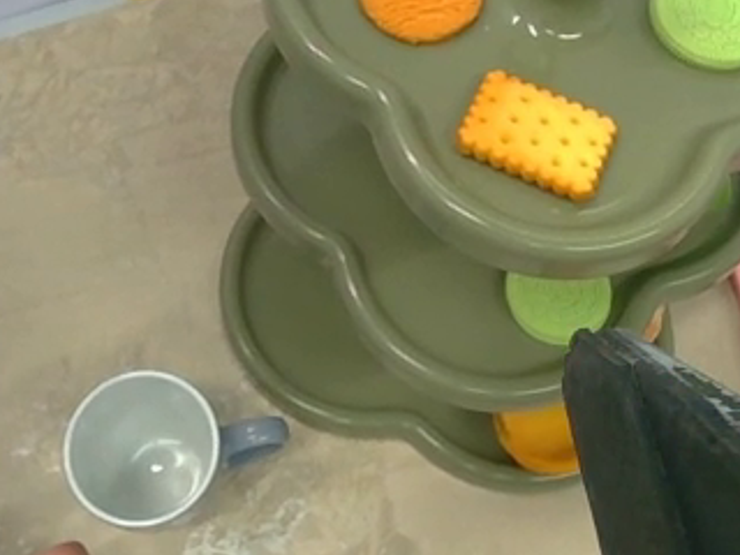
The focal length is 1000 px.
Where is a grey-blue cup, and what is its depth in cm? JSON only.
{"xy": [146, 442], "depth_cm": 47.1}
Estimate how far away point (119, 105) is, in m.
0.61
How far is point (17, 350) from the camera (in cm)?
54.6
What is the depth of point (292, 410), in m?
0.53
